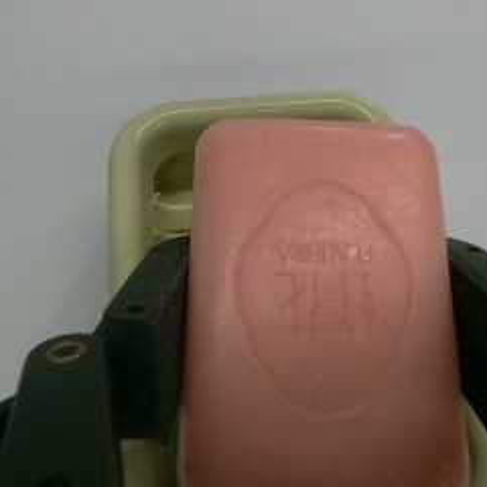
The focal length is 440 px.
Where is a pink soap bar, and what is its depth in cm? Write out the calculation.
Position in the image: (323, 406)
Edges: (189, 303), (449, 303)
Size in the image = 449 - 189 = 260 px
Physical size ≈ 4.8 cm
Distance from the camera = focal length * physical size / size in the image = 440 * 4.8 / 260 = 8.1 cm
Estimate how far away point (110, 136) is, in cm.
15.9
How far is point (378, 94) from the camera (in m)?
0.178
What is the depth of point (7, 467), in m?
0.047
